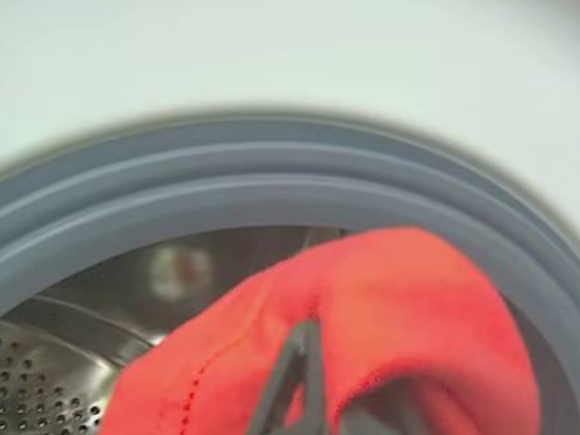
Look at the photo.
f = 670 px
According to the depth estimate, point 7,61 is nineteen centimetres from the camera.
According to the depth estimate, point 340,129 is twenty-one centimetres from the camera.
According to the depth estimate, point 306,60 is twenty centimetres from the camera.
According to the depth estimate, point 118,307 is sixty centimetres from the camera.
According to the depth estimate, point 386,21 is twenty centimetres from the camera.
